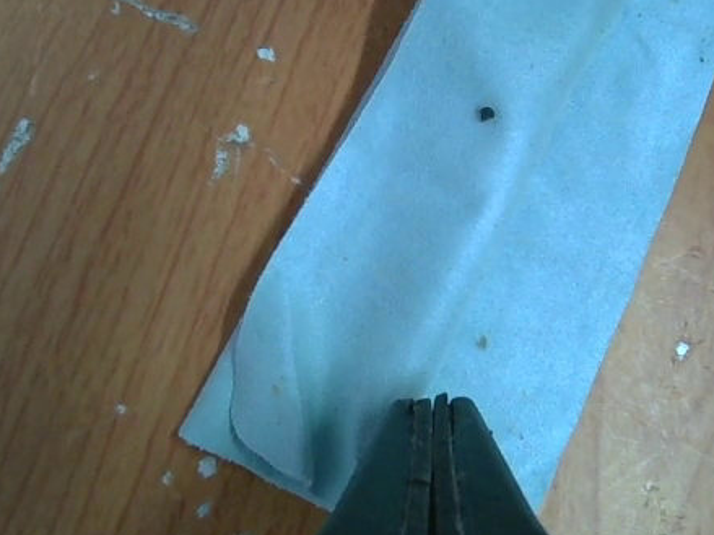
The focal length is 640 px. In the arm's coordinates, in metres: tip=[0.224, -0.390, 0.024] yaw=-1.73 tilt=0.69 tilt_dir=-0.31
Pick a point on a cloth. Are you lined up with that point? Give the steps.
Cloth: at (461, 254)
Where the gripper would land if lowered vertically: (429, 439)
Error right in the picture ≈ 0.006 m
Error up in the picture ≈ 0.028 m
Picture right, in the arm's axes = (cos(yaw), sin(yaw)) = (cos(-1.73), sin(-1.73)) = (-0.159, -0.987)
Picture up, in the arm's axes = (-sin(yaw), cos(yaw)) = (0.987, -0.159)
Move = error right × picture right + error up × picture up = 0.006 × (-0.159, -0.987) + 0.028 × (0.987, -0.159) = (0.027, -0.010) m
New position = tip + move = (0.224, -0.390) + (0.027, -0.010) = (0.251, -0.400) m
Distance to move = √(0.027² + (-0.010)²) = 0.029 m
Lined up (within 0.02 m)? 0.029 ≥ 0.02, so no
